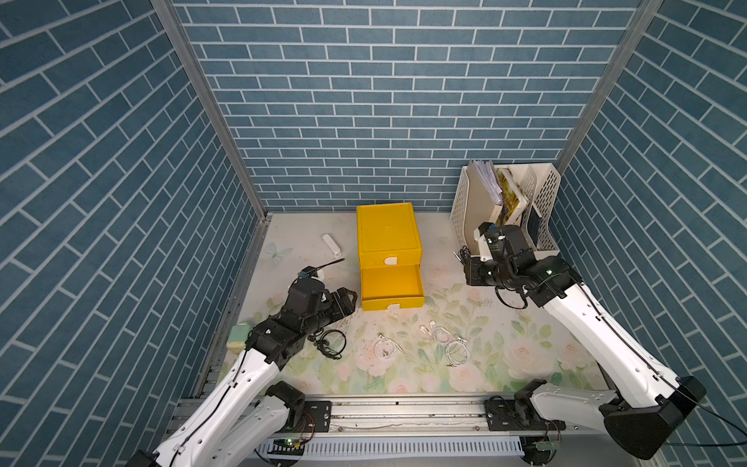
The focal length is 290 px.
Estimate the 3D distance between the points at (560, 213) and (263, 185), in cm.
118.0
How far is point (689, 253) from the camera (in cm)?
63.3
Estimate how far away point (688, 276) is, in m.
0.631
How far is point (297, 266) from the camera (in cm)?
106.8
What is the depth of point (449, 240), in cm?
115.5
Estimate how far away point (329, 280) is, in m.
1.030
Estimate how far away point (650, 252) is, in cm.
72.2
